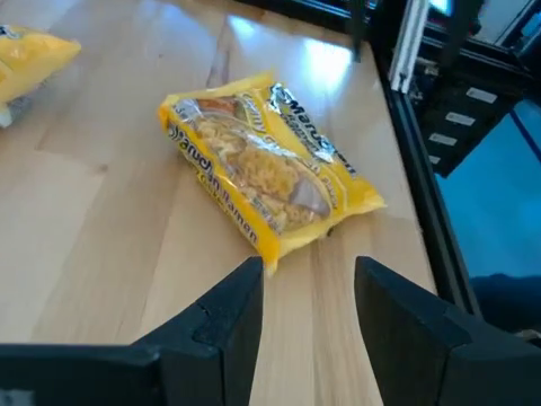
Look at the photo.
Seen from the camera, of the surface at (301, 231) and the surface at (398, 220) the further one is the surface at (398, 220).
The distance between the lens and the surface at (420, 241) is 28 cm.
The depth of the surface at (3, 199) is 21 cm.
